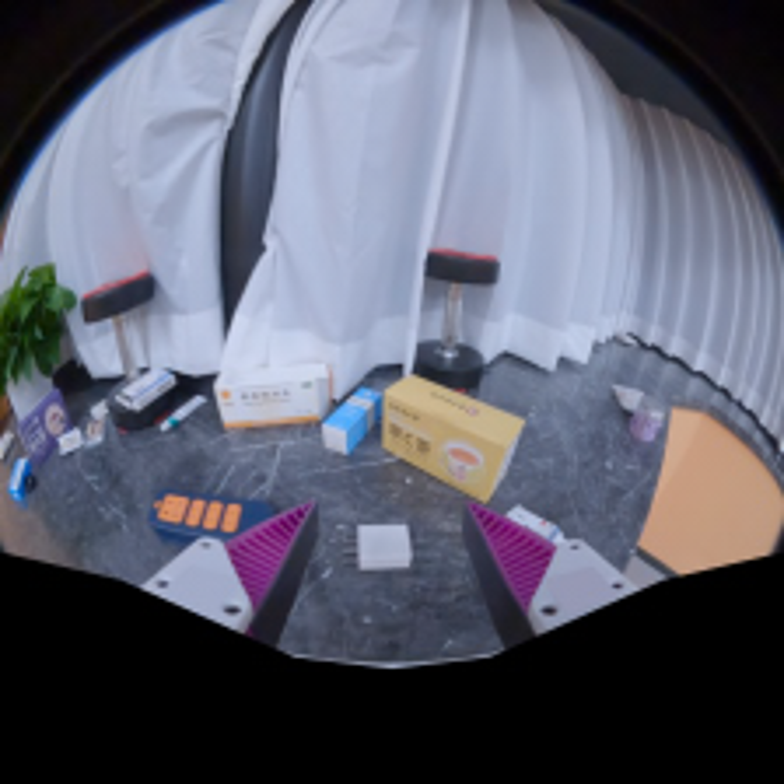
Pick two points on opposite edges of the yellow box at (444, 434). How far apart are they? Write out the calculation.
Real size ≈ 10.9 cm
Endpoints: (429, 471), (461, 393)
Apparent size = √((461 - 429)² + (471 - 393)²) = 84 px
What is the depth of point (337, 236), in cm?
38.7
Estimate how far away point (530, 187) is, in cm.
53.5
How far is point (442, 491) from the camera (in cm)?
37.8
